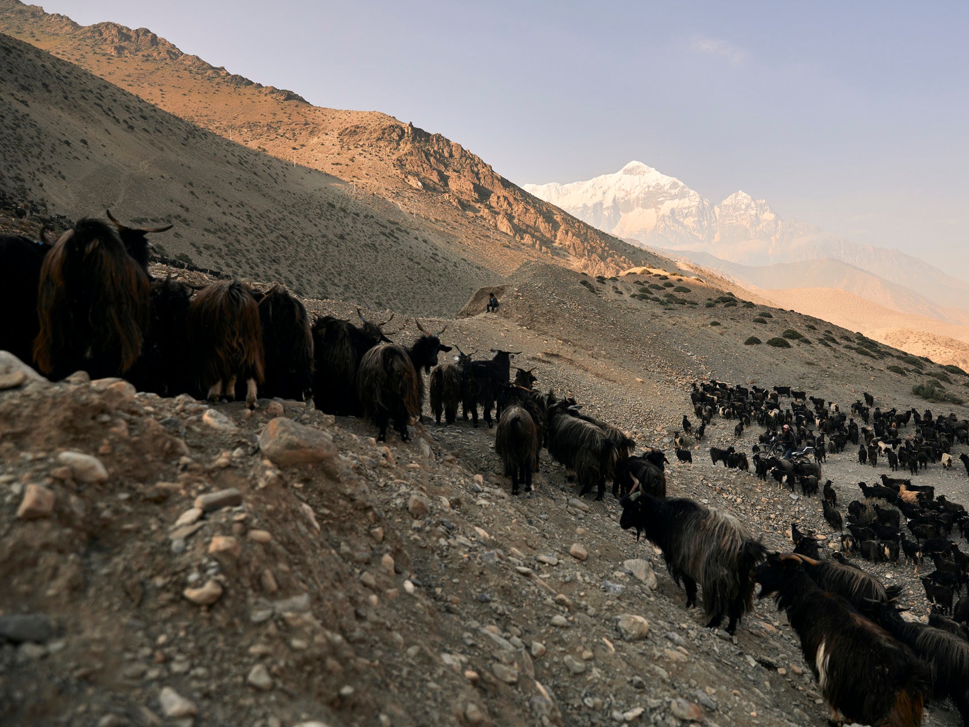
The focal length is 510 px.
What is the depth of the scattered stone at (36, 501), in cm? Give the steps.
Edges: (18, 508), (53, 508)
Physical size ≈ 16.4 cm
Size in the image = 53 − 18 = 35 px
Distance = focal length × physical size / size in the image = 510 × 16.4 / 35 = 239.0 cm
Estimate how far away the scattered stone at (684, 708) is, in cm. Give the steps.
Edges: (670, 703), (703, 719)
Physical size ≈ 28.8 cm
Size in the image = √((703 − 670)² + (719 − 703)²) = 37 px
Distance = focal length × physical size / size in the image = 510 × 28.8 / 37 = 397.0 cm
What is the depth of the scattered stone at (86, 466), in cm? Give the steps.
Edges: (58, 461), (108, 474)
Physical size ≈ 27.1 cm
Size in the image = √((108 − 58)² + (474 − 461)²) = 52 px
Distance = focal length × physical size / size in the image = 510 × 27.1 / 52 = 265.8 cm
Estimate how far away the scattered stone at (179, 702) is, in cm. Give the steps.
Edges: (160, 690), (196, 714)
Physical size ≈ 17.0 cm
Size in the image = √((196 − 160)² + (714 − 690)²) = 43 px
Distance = focal length × physical size / size in the image = 510 × 17.0 / 43 = 201.6 cm
